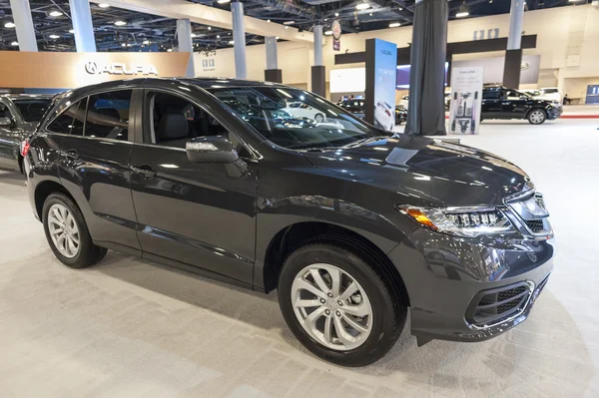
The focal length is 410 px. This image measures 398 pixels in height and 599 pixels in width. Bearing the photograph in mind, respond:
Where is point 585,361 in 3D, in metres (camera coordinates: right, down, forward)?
(1.50, 0.85, 2.15)

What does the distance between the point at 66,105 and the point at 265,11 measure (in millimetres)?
20529

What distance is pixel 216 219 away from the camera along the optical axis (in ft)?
7.85

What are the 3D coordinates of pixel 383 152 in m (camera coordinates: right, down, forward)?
(0.48, -0.27, 2.35)

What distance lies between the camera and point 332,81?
29641mm

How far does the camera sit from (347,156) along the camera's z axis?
220 cm

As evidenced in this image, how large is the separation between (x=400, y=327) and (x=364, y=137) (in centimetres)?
137

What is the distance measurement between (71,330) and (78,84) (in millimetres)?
12353

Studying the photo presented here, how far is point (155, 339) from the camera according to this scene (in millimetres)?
2438

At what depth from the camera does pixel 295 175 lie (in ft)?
6.90

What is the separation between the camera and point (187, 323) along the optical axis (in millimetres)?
2605

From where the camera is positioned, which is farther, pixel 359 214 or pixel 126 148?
pixel 126 148

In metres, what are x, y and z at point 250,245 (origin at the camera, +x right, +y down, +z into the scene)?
(-0.28, 0.26, 2.30)

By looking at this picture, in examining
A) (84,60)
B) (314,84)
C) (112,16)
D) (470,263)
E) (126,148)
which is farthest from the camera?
(314,84)

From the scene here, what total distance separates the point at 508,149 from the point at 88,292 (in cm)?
933

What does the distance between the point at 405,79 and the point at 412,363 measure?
2770cm

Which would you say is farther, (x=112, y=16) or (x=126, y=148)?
(x=112, y=16)

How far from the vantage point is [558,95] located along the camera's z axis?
20.4m

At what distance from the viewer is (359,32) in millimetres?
29547

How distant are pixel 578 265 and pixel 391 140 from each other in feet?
6.30

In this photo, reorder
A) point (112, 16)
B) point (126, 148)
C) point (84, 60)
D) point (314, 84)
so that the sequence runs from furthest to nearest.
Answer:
point (314, 84)
point (112, 16)
point (84, 60)
point (126, 148)

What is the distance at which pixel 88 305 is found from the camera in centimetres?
286

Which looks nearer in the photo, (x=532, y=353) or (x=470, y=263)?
(x=470, y=263)
